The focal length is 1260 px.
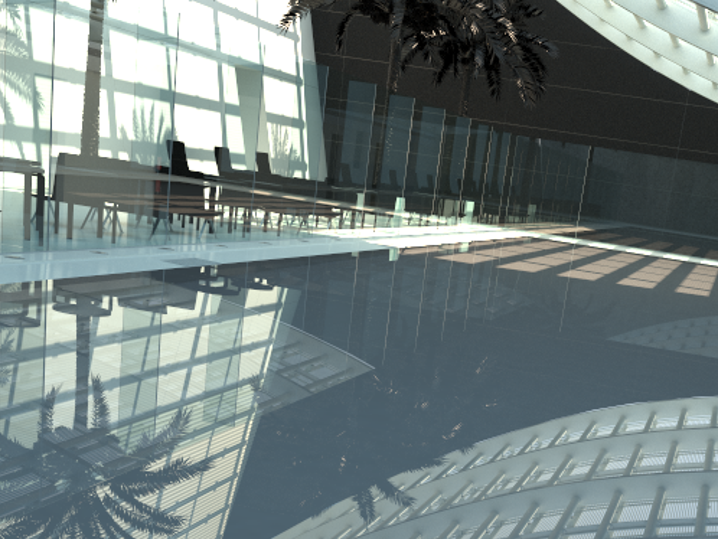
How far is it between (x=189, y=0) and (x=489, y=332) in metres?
22.5

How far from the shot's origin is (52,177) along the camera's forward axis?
45.2 feet

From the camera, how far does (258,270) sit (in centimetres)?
1548

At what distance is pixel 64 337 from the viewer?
8.75 meters

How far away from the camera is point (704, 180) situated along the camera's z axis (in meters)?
37.7

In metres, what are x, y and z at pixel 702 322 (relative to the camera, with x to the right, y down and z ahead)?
(4.57, 0.64, 16.88)

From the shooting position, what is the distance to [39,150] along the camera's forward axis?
13.5 meters

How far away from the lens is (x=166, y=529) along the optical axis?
15.3 feet

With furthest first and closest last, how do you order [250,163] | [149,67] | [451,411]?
[250,163] > [149,67] > [451,411]

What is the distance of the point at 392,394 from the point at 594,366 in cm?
322

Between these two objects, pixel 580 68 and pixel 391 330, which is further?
pixel 580 68

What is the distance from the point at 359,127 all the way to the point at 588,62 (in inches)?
701

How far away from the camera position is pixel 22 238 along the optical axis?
1329 cm

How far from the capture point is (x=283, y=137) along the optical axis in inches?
792

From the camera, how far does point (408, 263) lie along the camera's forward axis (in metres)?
20.1

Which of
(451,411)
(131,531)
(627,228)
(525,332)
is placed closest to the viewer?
(131,531)

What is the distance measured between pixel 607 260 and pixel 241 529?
2610cm

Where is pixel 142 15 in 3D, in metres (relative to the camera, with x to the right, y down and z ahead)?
(-2.35, -2.67, 15.38)

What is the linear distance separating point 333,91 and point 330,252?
11.3 ft

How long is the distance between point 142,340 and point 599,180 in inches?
1217

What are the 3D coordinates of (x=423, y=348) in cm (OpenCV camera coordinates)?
(52, 63, 1062)

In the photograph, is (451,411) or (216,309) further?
(216,309)

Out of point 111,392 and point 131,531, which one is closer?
point 131,531
